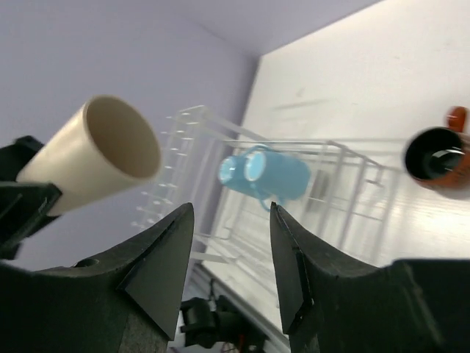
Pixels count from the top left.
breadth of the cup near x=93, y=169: 10.1 cm
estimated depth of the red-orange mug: 39.6 cm
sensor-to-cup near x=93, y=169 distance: 24.1 cm
